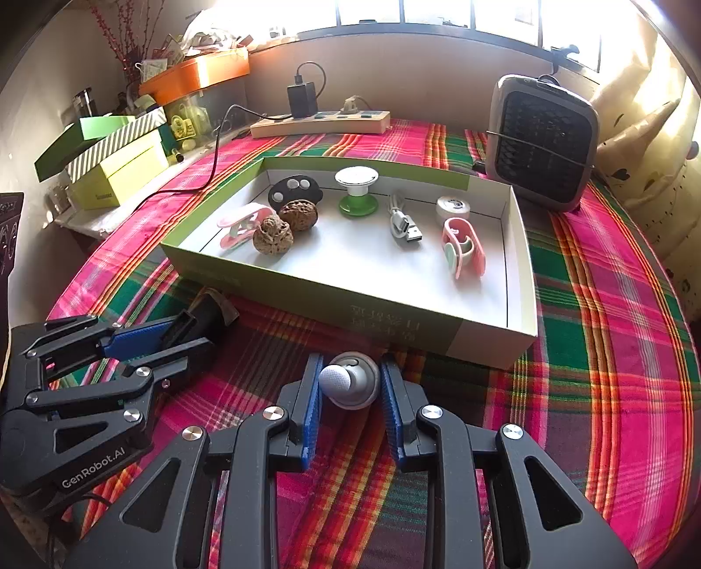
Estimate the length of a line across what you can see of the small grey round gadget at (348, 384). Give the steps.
Physical span ≈ 2.4 cm
Edges: (332, 401), (373, 360)
Apparent span = √((373 − 332)² + (401 − 360)²) = 58 px
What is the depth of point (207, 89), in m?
0.391
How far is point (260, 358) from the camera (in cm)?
14.2
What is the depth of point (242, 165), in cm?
33.2
